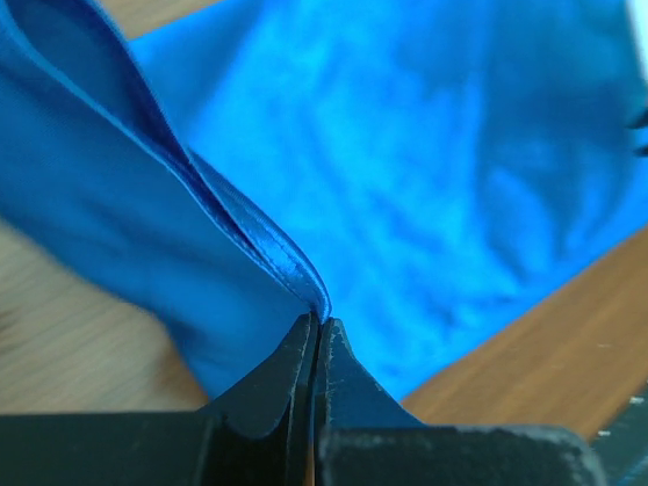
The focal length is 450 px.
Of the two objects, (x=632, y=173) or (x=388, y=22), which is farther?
(x=632, y=173)

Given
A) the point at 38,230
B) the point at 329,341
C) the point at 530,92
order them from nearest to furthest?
the point at 329,341 → the point at 38,230 → the point at 530,92

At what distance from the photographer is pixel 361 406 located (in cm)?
7.7

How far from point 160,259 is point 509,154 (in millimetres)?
214

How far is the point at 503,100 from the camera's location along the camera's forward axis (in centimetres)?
27.1

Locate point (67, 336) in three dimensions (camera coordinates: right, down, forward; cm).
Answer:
(-11.9, 4.4, 21.4)

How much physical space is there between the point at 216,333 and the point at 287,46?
0.463 ft

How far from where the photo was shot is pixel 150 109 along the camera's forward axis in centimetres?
18.3

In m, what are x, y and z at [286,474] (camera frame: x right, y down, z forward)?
(-0.005, 0.032, 0.061)

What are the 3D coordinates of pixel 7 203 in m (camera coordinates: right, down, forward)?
(-0.128, -0.016, 0.188)

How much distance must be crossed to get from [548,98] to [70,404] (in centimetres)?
32.2

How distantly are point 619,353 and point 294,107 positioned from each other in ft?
1.088

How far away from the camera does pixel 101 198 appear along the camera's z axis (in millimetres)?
183

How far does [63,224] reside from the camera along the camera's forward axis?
192mm

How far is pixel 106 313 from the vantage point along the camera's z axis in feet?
0.715

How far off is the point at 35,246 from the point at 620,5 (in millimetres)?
371

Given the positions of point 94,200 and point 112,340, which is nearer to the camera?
point 94,200

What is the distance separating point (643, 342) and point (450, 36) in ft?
1.009

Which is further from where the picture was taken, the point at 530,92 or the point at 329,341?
the point at 530,92

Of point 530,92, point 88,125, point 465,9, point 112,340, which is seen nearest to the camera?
point 88,125

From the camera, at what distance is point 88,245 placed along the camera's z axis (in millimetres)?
197

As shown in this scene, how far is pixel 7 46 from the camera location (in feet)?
0.538

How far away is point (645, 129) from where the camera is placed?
0.312 metres
